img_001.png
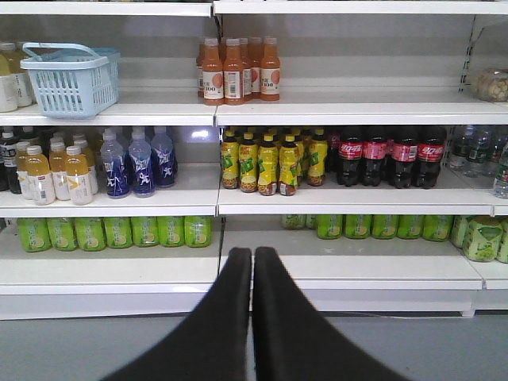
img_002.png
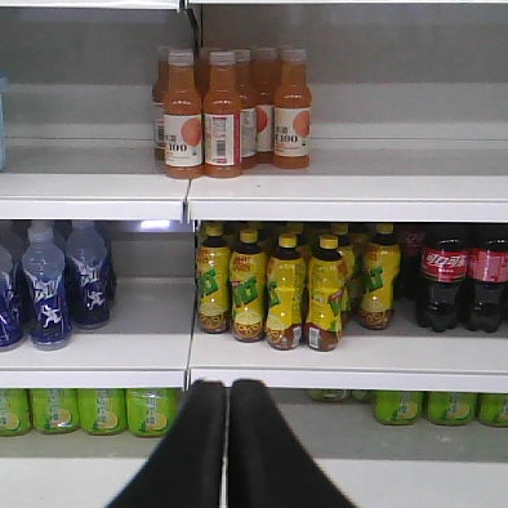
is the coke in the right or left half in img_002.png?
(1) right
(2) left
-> (1)
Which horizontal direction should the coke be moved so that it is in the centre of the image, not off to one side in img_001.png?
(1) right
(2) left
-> (2)
